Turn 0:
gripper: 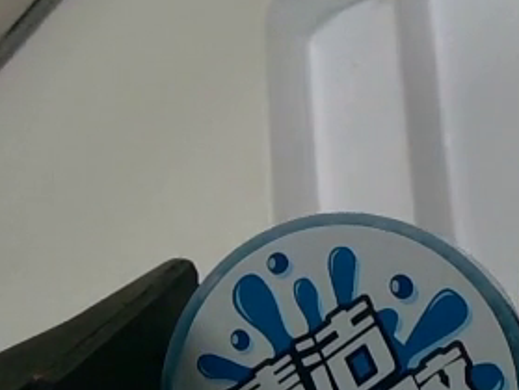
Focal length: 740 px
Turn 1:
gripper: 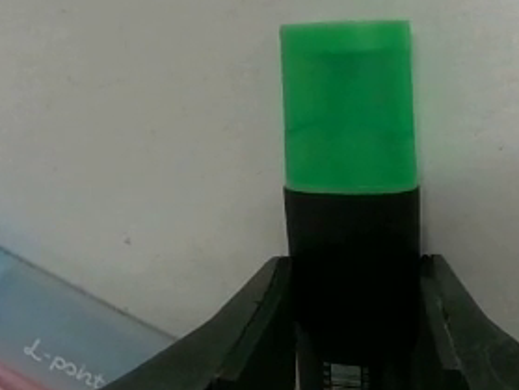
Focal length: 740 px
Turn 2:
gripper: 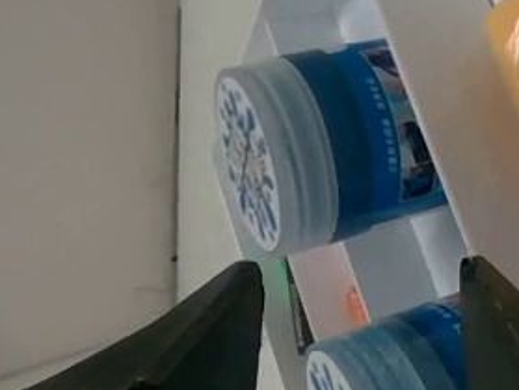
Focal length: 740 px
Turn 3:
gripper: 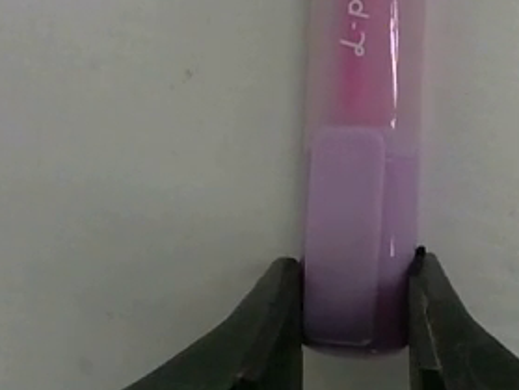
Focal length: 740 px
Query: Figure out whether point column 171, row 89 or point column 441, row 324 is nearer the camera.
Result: point column 441, row 324
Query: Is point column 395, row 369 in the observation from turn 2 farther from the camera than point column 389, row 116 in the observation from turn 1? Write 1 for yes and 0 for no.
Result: 1
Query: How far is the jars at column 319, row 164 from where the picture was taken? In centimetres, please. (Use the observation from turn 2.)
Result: 21.4 centimetres
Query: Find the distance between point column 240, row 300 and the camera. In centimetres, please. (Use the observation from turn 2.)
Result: 12.8 centimetres
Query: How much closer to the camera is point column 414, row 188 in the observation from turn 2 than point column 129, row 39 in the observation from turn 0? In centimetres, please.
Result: 30.9 centimetres
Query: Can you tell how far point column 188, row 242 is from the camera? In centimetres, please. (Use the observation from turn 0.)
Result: 45.6 centimetres
